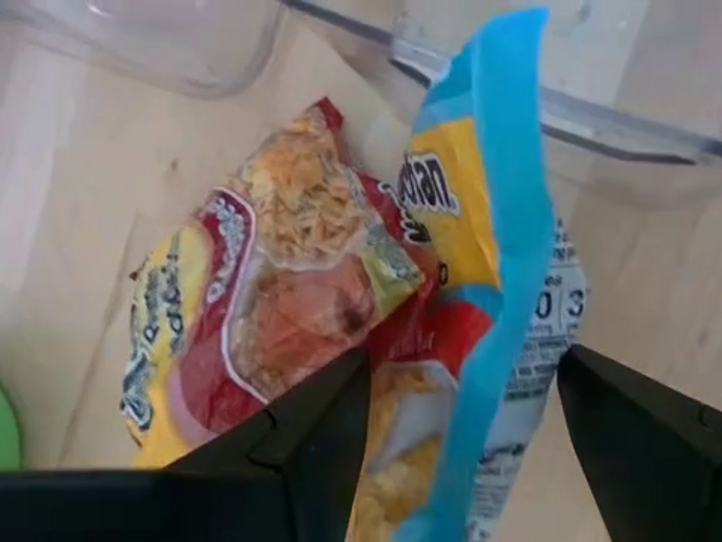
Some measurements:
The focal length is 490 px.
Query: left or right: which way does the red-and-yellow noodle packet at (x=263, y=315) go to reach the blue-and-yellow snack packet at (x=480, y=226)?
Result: right
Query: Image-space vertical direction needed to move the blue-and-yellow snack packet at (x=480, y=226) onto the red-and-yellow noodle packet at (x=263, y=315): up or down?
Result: down
